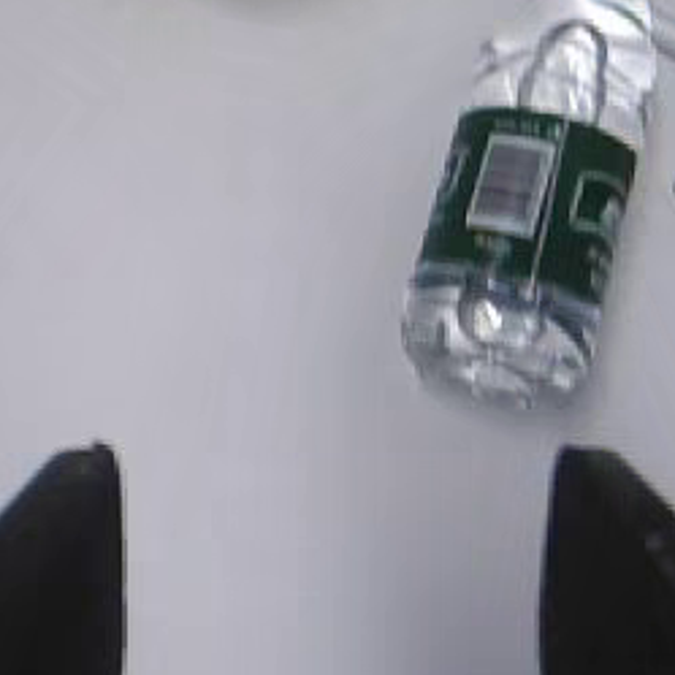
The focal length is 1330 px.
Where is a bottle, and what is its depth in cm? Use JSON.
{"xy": [505, 291], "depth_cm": 38.7}
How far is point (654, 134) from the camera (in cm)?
45.8
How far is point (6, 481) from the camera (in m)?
0.435
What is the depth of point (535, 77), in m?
0.408
